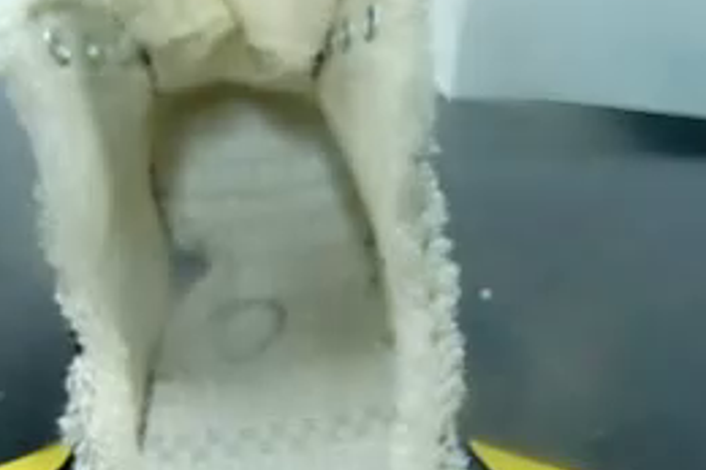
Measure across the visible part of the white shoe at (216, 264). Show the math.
True span ≈ 7.1 cm
Opposite edges: (57, 292), (442, 226)
Apparent span = √((442 − 57)² + (292 − 226)²) = 391 px
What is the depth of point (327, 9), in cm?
13.3
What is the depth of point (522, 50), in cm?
34.0
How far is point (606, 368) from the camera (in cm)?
15.7
